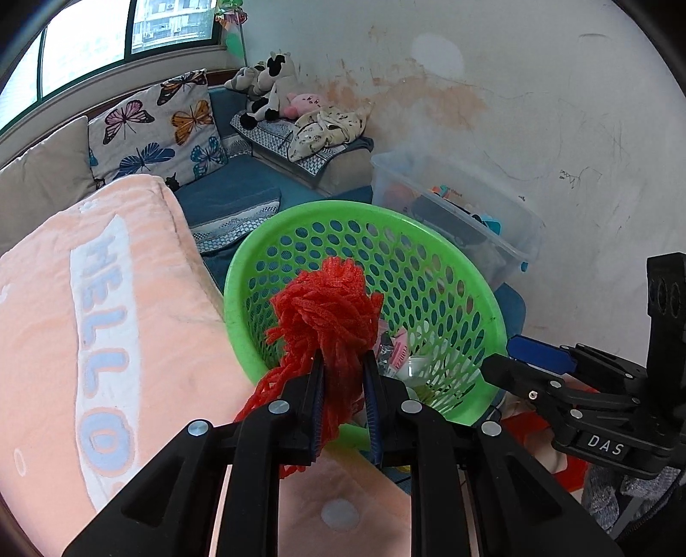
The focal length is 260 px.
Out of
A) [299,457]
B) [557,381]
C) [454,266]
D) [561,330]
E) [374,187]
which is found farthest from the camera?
[561,330]

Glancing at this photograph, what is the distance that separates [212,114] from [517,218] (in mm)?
1277

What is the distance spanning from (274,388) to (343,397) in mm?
34

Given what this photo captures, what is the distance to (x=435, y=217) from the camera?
541mm

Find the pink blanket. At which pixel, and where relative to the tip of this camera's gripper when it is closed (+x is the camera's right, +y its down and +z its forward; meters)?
(129, 343), offset (-0.173, 0.007, 0.030)

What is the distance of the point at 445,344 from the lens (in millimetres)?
314

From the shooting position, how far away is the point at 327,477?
132 millimetres

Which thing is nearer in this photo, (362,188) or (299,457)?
(299,457)

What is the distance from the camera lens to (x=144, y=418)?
12.9cm

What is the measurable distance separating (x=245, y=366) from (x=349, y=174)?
0.85 meters

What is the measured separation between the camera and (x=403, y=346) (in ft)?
0.96

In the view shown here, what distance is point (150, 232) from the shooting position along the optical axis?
0.24 metres

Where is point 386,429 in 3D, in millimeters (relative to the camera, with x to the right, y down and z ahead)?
(14, 42, 72)

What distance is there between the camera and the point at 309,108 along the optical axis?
2.804 feet

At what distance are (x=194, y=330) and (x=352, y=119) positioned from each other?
935 mm

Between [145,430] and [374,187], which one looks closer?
[145,430]

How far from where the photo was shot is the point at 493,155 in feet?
2.00

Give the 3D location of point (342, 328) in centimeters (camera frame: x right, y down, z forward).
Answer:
(0.0, 1.5, 11.0)
